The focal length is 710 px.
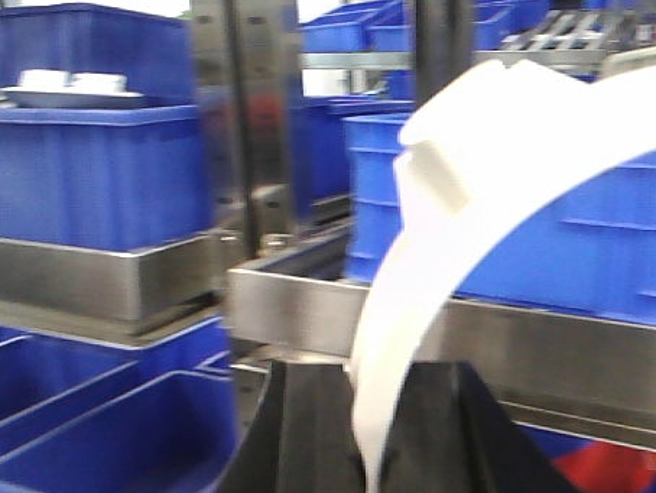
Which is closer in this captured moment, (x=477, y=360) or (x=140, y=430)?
(x=477, y=360)

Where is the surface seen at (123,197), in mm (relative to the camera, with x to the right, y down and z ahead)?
(-222, -54, 793)

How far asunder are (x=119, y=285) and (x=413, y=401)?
738 millimetres

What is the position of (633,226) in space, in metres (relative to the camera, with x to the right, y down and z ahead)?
(0.247, -0.016, 0.570)

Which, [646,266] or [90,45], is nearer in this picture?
[646,266]

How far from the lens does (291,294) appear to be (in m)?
0.688

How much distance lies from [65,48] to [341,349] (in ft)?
2.036

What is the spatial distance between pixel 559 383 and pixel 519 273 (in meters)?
0.098

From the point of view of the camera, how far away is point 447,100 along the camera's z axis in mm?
113

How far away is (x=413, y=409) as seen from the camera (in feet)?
0.335

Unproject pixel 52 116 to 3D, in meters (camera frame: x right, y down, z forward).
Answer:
(-0.301, -0.143, 0.804)

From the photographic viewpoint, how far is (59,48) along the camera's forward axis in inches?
40.15

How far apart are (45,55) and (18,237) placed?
1.000 ft

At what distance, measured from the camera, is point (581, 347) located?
0.589 meters

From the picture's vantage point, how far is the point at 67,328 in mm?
848

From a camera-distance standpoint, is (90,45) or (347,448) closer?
(347,448)

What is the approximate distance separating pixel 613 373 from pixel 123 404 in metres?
0.941

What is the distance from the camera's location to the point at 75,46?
1007mm

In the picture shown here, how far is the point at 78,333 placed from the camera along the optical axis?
0.837 meters

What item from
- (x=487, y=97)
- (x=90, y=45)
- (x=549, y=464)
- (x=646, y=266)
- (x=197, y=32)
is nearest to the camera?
(x=549, y=464)

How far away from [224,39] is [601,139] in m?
0.705

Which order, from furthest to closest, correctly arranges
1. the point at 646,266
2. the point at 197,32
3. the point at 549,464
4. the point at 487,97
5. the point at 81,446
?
the point at 81,446 → the point at 197,32 → the point at 646,266 → the point at 487,97 → the point at 549,464

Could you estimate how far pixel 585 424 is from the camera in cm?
59.3
